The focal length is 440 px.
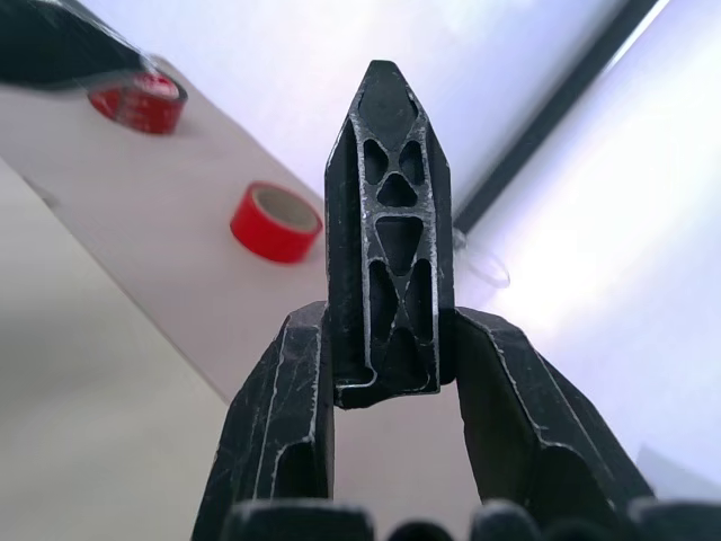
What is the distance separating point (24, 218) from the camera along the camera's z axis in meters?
0.328

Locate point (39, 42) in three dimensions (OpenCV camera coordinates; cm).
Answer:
(-10.3, -7.1, 14.0)

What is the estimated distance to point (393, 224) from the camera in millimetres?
92

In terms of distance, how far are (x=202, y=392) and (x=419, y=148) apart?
0.261 m

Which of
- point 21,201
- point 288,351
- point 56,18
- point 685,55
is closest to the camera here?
point 288,351

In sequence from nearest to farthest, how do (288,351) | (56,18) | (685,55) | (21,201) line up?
(288,351)
(56,18)
(21,201)
(685,55)

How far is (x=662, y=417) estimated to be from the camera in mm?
650

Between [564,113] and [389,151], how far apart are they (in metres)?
0.704

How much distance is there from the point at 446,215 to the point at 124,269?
1.057 feet

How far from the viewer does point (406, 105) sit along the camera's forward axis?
3.84 inches

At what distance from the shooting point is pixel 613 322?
0.671m

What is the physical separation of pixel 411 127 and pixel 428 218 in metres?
0.021

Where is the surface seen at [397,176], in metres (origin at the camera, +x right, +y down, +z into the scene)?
(0.007, -0.019, 0.092)

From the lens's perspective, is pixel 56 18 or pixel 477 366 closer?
pixel 477 366

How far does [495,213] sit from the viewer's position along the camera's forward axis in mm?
743

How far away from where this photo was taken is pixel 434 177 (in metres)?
0.096

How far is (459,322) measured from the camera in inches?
3.51

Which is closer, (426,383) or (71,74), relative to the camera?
(426,383)

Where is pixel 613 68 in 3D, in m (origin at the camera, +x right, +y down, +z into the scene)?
(0.376, -0.296, 0.655)

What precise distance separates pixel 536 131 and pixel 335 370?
2.367 feet

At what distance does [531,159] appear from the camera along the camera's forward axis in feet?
2.343

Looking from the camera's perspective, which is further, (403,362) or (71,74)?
(71,74)

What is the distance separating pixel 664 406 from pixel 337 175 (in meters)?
0.750
